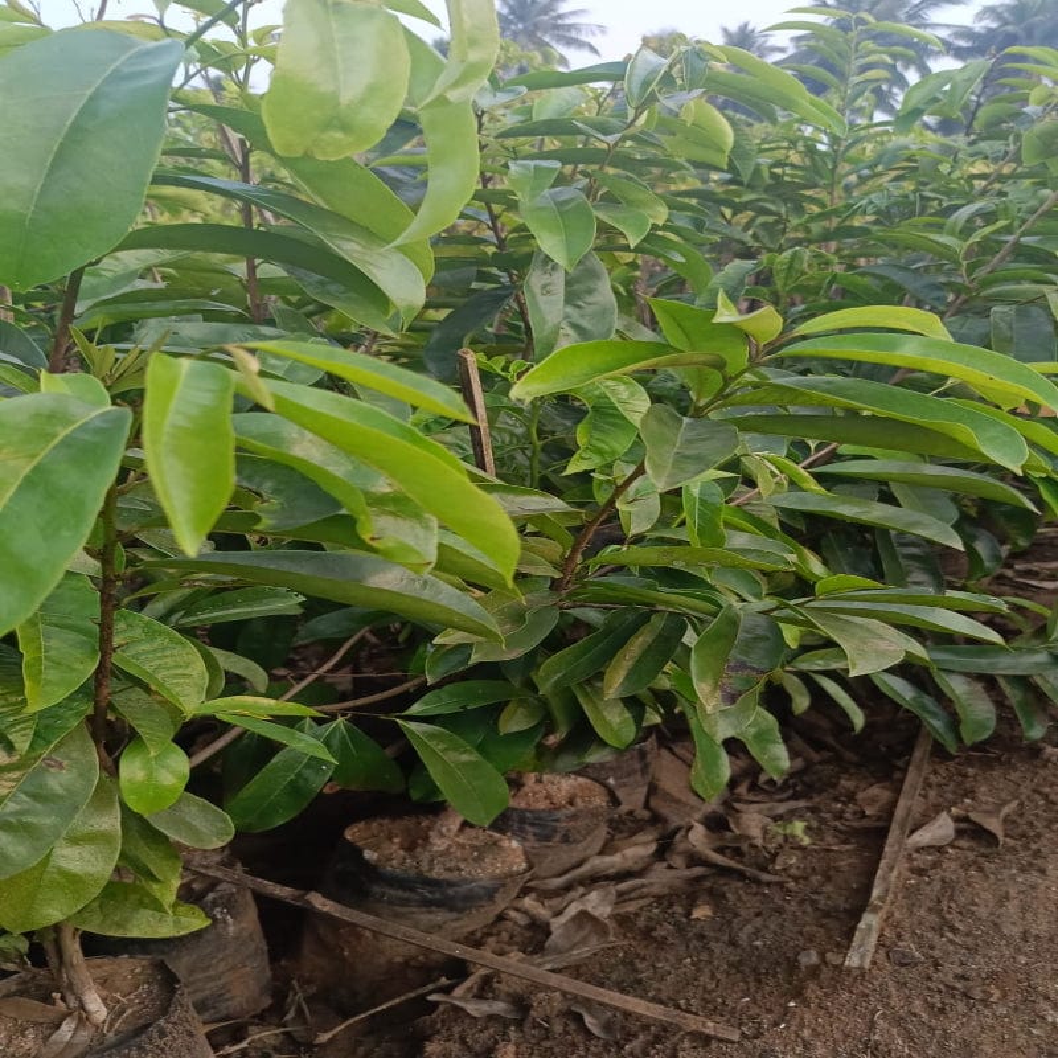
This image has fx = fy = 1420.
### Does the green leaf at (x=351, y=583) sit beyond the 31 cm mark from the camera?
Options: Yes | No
Yes

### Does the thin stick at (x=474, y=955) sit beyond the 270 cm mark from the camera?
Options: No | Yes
No

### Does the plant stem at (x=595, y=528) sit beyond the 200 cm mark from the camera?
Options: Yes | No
No

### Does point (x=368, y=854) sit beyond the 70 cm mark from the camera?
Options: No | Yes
Yes

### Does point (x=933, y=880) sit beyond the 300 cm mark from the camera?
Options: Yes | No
No

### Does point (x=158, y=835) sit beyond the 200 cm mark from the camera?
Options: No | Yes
No

